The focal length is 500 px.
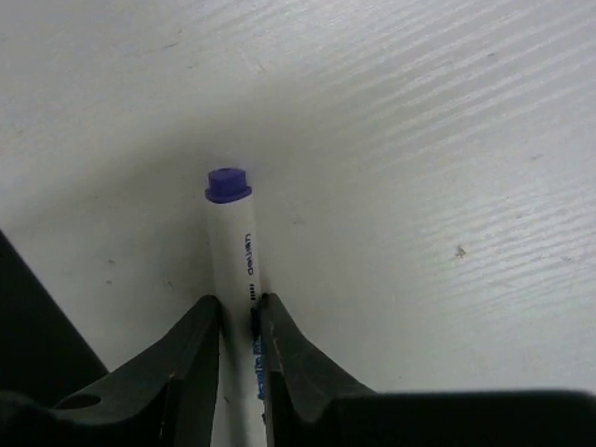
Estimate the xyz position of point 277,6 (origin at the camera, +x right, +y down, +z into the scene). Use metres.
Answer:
(-0.005, -0.052, 0.122)

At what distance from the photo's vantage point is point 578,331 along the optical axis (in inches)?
5.97

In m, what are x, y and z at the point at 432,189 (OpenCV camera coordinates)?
(0.036, -0.009, 0.137)

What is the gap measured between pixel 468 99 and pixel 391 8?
3.0 cm

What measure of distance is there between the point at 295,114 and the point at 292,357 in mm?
65

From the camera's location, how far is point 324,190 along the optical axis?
0.451 ft

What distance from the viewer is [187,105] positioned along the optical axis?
13.0 centimetres

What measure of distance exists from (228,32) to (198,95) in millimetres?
17

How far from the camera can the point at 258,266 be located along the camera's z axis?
0.475 ft

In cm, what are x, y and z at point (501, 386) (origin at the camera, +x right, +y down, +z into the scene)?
(6.3, 5.1, 15.8)

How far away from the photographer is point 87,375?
0.486 ft

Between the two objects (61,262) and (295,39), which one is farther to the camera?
(61,262)

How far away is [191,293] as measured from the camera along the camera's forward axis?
5.83 inches

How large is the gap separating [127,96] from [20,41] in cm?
3.0

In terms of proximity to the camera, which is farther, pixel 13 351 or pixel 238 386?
pixel 238 386

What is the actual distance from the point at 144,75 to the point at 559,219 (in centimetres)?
11.7

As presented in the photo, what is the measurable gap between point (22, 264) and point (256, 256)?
2.80 inches

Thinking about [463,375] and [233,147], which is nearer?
[233,147]

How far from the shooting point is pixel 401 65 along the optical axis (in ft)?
0.417

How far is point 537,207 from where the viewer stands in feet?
0.456

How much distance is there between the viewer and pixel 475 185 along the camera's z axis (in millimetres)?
137
